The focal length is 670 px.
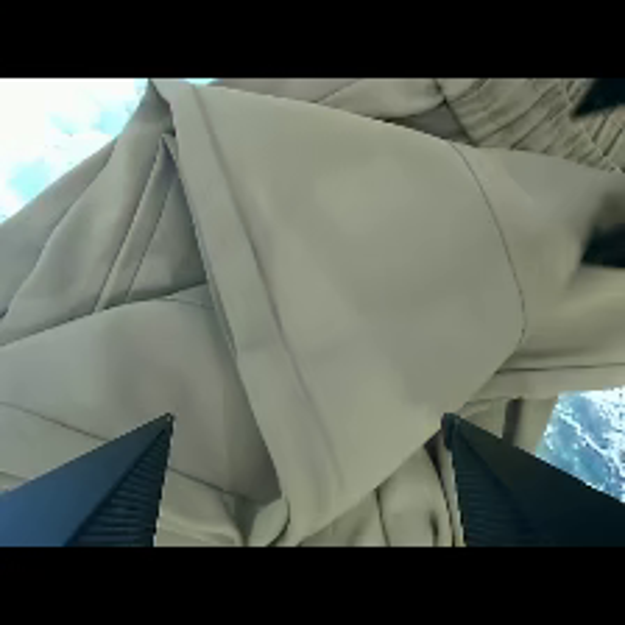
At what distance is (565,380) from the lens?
31.6cm

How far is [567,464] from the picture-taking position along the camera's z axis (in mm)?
344

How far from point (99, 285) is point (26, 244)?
0.137 feet

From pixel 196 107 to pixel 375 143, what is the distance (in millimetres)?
80

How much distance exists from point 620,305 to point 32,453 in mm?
270

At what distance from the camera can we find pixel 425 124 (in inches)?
13.03

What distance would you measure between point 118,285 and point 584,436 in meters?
0.245

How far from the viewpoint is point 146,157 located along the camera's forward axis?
30.9 cm

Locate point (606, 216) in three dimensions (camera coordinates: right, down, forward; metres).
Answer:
(0.149, -0.052, 0.318)

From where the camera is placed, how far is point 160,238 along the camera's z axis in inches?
11.86

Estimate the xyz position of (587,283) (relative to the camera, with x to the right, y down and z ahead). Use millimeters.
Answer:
(136, -19, 309)

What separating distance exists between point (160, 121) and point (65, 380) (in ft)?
0.415

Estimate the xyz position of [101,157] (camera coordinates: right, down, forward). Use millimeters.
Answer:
(-91, -80, 321)

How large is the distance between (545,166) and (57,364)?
9.58 inches

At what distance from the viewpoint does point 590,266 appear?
12.26 inches

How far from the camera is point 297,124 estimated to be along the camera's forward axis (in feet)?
0.957

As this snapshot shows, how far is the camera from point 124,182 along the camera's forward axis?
1.002 feet

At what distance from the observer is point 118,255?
11.82 inches
